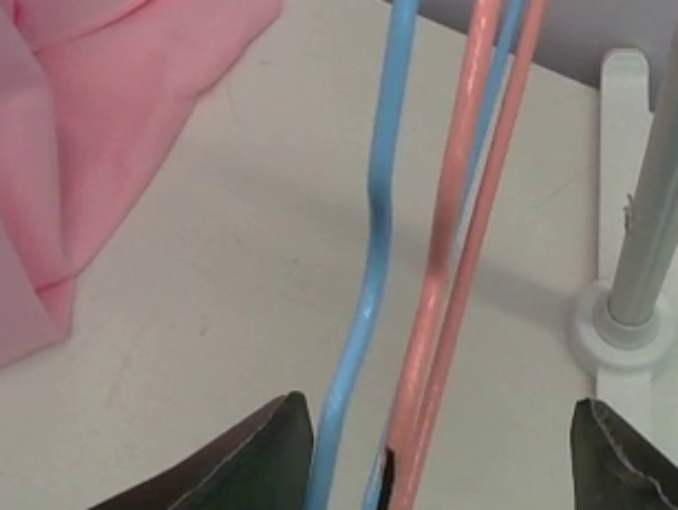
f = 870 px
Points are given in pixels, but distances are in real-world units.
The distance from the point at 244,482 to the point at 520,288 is 0.406 metres.
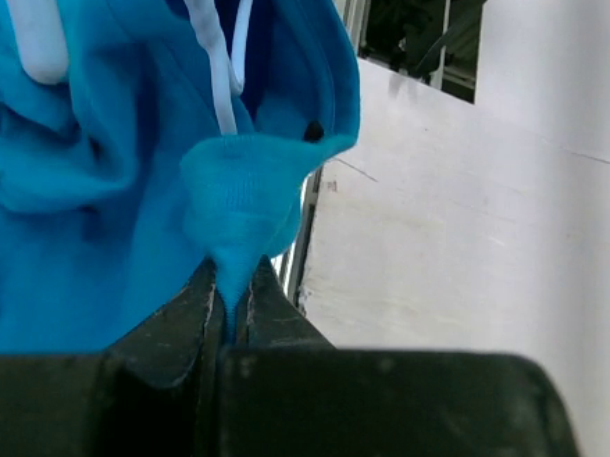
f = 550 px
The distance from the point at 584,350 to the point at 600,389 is 0.032 metres.
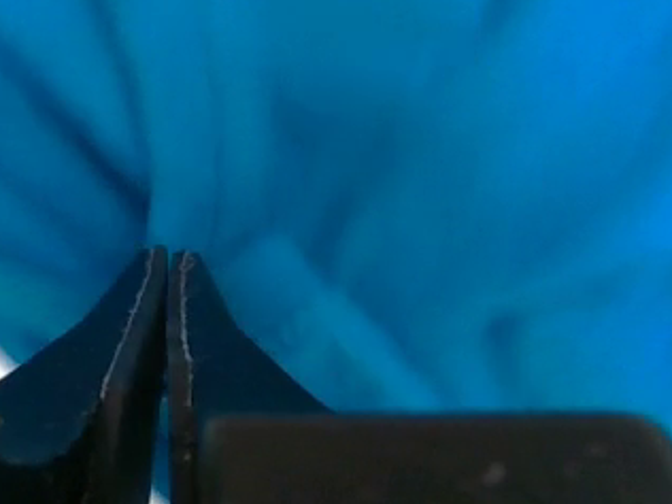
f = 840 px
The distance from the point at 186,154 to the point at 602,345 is 0.075 metres.
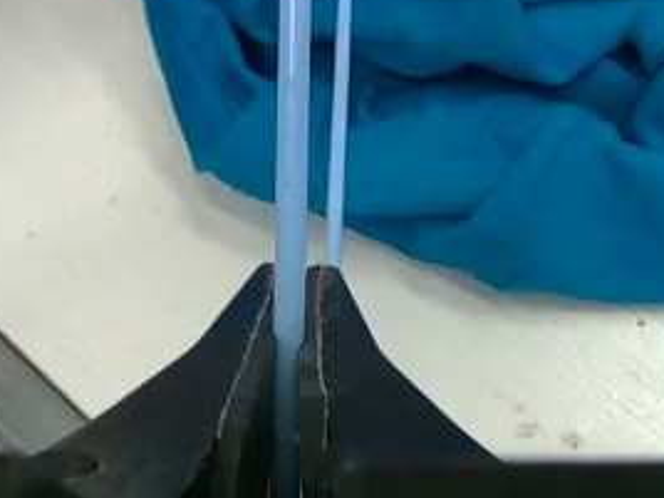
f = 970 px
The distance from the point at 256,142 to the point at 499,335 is 0.112 metres.
